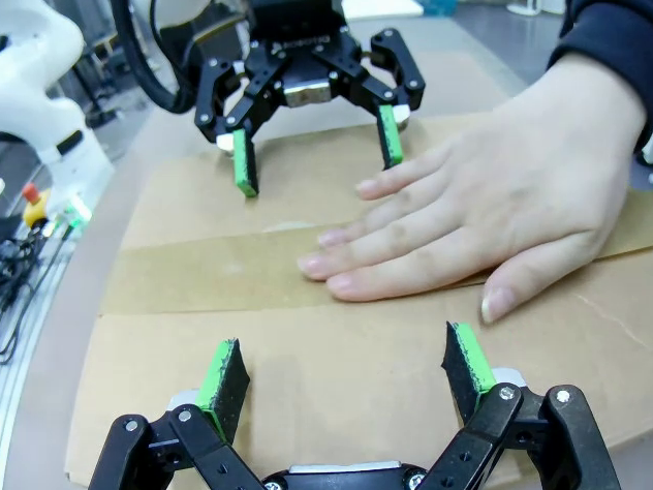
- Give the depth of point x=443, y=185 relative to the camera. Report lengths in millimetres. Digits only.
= 172
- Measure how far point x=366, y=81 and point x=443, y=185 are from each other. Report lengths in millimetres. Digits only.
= 93
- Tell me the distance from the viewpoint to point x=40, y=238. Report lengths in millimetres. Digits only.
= 629
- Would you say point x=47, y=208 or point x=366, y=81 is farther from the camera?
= point x=47, y=208
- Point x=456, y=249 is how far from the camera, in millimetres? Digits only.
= 156
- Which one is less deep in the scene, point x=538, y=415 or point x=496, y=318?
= point x=538, y=415
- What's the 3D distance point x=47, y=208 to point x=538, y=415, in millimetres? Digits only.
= 823
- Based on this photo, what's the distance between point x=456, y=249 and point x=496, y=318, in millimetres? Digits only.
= 35
